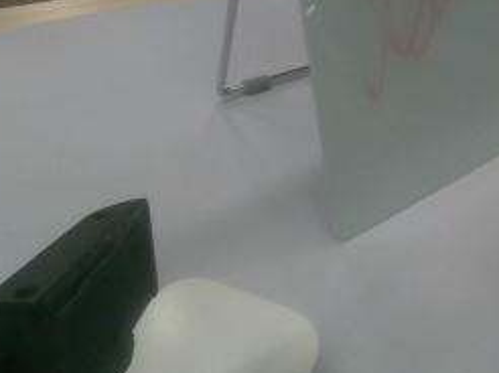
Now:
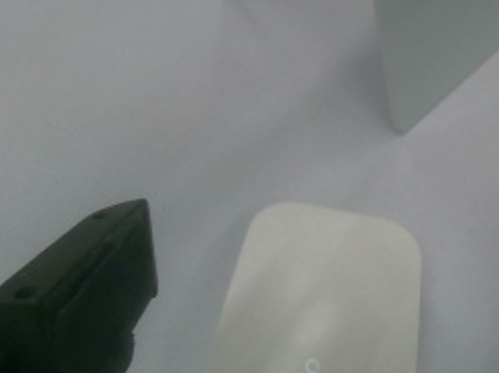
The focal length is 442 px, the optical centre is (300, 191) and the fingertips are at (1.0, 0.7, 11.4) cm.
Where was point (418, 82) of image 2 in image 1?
[361, 196]
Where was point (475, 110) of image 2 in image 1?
[419, 232]
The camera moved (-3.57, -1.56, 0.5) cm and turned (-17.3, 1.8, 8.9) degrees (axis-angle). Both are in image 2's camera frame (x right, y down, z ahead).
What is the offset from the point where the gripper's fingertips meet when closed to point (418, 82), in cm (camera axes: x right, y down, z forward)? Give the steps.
Same point in image 1: (361, 196)
Lens distortion: small
Without the rotation = (361, 196) rotated by (17.3, -1.8, -8.9) degrees = (339, 51)
Shift in x = 339 − 418 = -79 px
Pixels from centre = 339 − 300 = 39 px
Depth = (focal length × move right − pixels from centre × move ahead) ÷ shift = (442 × (-3.57) − 39 × 0.5) ÷ (-79) = (-1577.94 − 19.5) ÷ (-79) = -1597.44 ÷ (-79) = 20.2 cm
Right of the camera = (x − centre x) × depth ÷ focal length = (418 − 300) × 20.2 ÷ 442 = 5.4 cm
Down from the camera = (y − centre y) × depth ÷ focal length = (82 − 191) × 20.2 ÷ 442 = -5.0 cm
From the fingertips = (right, down, depth) − fingertips = (5.4, -5.0, 20.2) − (1.0, 0.7, 11.4) = (4.4, -5.7, 8.8) cm
Is that point where the fingertips would close? no
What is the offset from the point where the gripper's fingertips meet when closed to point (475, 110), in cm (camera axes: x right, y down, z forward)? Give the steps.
Same point in image 1: (419, 232)
Lens distortion: small
Without the rotation = (419, 232) rotated by (17.3, -1.8, -8.9) degrees = (401, 79)
Shift in x = 401 − 475 = -74 px
Pixels from centre = 401 − 300 = 101 px
Depth = (focal length × move right − pixels from centre × move ahead) ÷ shift = (442 × (-3.57) − 101 × 0.5) ÷ (-74) = (-1577.94 − 50.5) ÷ (-74) = -1628.44 ÷ (-74) = 22.0 cm
Right of the camera = (x − centre x) × depth ÷ focal length = (475 − 300) × 22.0 ÷ 442 = 8.7 cm
Down from the camera = (y − centre y) × depth ÷ focal length = (110 − 191) × 22.0 ÷ 442 = -4.0 cm
From the fingertips = (right, down, depth) − fingertips = (8.7, -4.0, 22.0) − (1.0, 0.7, 11.4) = (7.7, -4.7, 10.6) cm
Is that point where the fingertips would close? no
